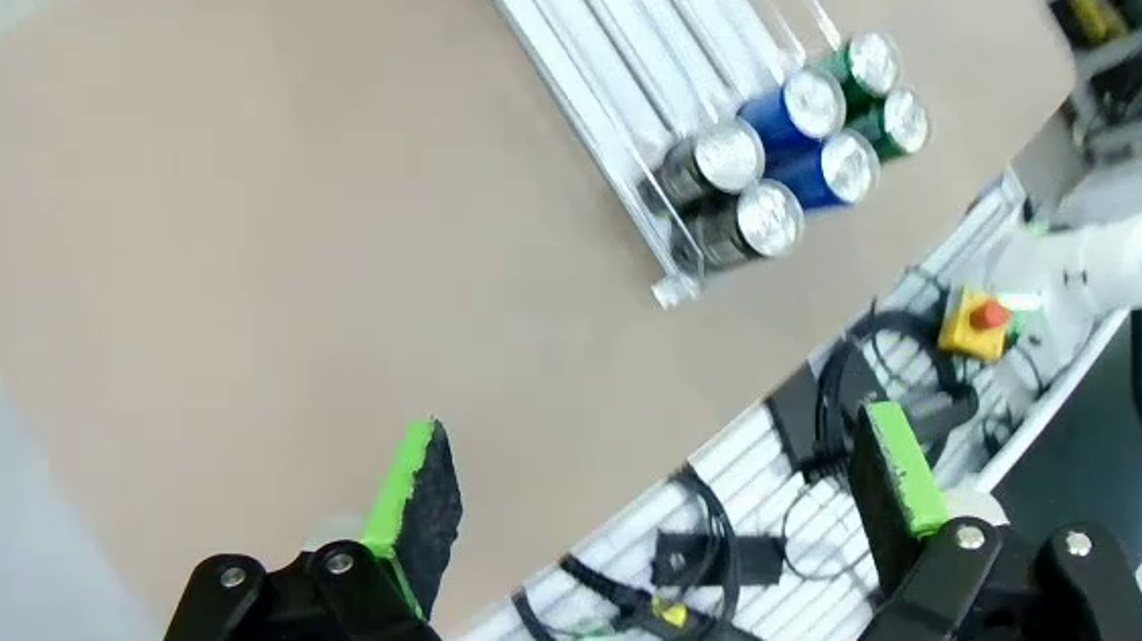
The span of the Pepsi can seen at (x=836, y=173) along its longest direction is 0.066 meters.
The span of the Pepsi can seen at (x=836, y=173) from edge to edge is 0.043 meters.
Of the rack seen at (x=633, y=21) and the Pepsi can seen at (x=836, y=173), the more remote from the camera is the rack.
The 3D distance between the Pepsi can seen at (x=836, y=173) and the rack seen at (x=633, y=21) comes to 0.231 meters.
